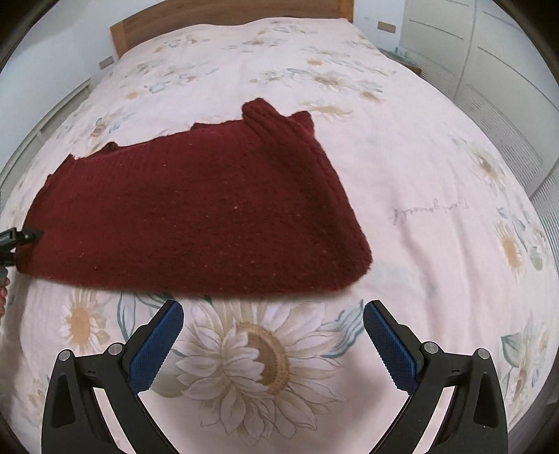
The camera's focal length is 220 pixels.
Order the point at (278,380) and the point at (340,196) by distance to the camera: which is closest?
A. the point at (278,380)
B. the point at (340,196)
A
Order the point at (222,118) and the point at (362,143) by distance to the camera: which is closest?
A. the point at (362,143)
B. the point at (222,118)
A
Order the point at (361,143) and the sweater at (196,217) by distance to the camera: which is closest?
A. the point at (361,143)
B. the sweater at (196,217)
B
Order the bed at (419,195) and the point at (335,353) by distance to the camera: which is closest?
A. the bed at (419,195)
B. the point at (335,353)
B
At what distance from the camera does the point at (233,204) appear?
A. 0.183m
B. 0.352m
A
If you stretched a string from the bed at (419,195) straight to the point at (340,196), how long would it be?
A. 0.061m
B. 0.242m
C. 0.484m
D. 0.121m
D
